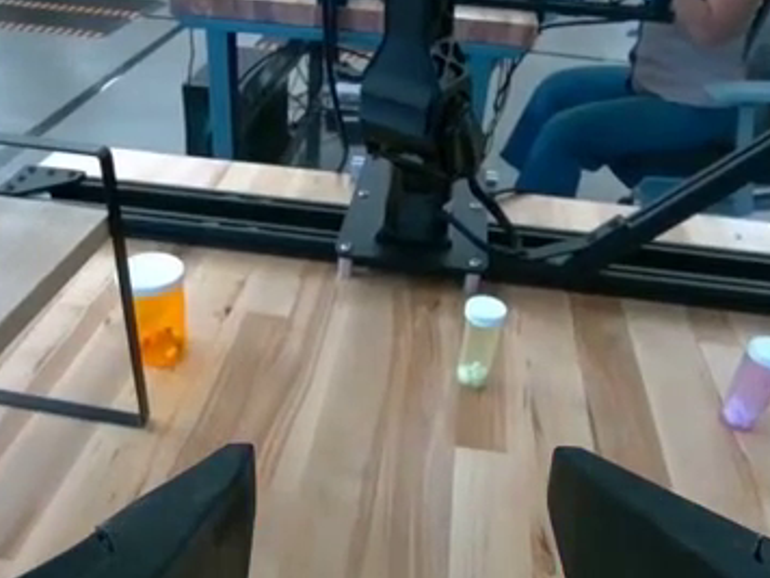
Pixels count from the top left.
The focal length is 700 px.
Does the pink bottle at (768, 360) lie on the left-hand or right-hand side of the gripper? right
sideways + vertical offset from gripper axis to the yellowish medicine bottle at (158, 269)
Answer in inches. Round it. left 5 in, then down 2 in
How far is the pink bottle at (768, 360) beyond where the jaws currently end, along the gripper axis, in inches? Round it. 12 in
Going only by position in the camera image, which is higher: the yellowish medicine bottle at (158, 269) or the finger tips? the yellowish medicine bottle at (158, 269)
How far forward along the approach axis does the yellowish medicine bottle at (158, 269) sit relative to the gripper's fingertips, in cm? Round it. 36 cm
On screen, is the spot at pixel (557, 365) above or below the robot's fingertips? above
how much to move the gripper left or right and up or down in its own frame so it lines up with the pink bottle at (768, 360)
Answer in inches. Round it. right 9 in, then down 4 in
